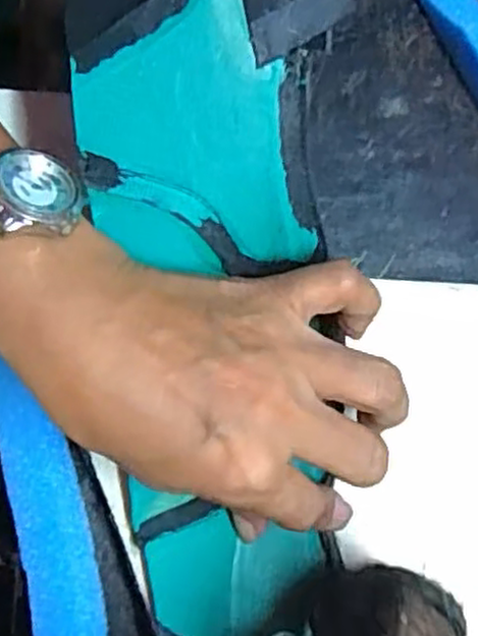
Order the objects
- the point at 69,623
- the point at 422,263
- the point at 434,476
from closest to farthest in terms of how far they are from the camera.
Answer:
the point at 69,623 → the point at 434,476 → the point at 422,263

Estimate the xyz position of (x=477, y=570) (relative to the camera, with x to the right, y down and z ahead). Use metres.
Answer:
(0.092, 0.096, 0.313)

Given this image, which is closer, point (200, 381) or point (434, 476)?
point (200, 381)

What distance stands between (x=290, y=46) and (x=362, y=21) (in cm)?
14.6

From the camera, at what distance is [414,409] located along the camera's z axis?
1.071 ft

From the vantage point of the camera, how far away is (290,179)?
0.843 ft

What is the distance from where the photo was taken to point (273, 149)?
25.2 centimetres

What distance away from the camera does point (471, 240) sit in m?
0.359

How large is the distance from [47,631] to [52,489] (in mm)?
50

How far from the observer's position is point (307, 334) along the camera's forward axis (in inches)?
10.01

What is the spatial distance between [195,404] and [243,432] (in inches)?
0.66

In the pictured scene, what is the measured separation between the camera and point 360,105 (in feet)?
1.190

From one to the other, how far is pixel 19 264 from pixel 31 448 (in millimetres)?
102

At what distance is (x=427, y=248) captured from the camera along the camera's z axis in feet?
1.167

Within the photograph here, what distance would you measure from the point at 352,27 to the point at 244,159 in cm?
15.3

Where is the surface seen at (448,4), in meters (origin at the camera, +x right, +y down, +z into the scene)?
(0.103, -0.155, 0.357)

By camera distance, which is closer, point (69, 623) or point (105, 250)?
point (105, 250)

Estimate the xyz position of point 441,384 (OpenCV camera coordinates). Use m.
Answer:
(0.084, 0.026, 0.327)

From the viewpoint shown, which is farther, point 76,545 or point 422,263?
point 422,263

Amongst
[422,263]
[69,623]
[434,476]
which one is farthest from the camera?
[422,263]

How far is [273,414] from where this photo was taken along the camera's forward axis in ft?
0.773

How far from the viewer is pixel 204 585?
300 millimetres
